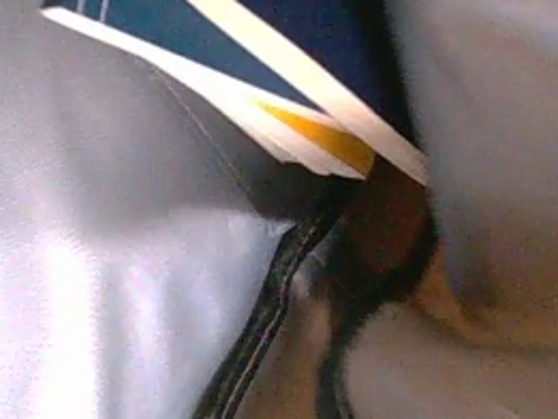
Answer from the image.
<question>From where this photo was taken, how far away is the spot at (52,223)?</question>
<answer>about 8.6 in</answer>
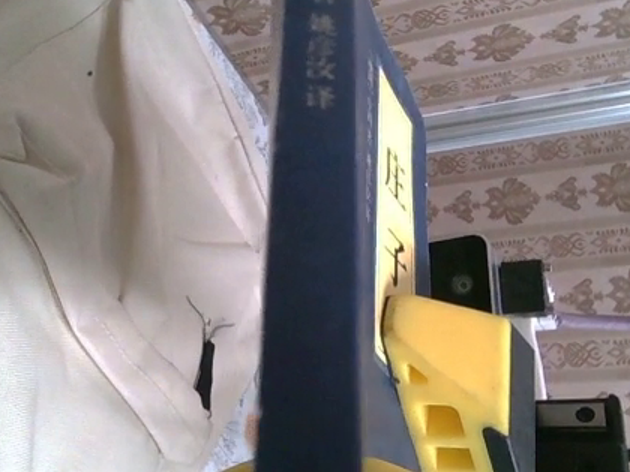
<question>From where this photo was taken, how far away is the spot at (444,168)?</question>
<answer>about 33.3 in</answer>
